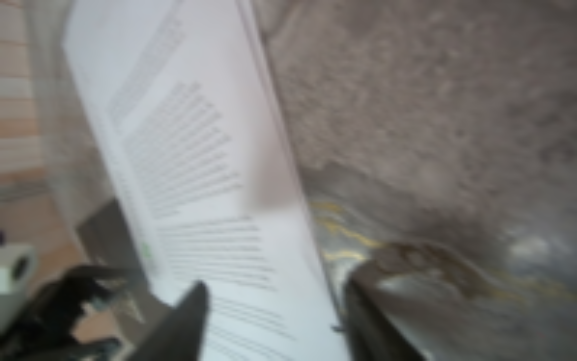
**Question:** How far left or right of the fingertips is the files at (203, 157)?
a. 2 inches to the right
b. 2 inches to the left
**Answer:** b

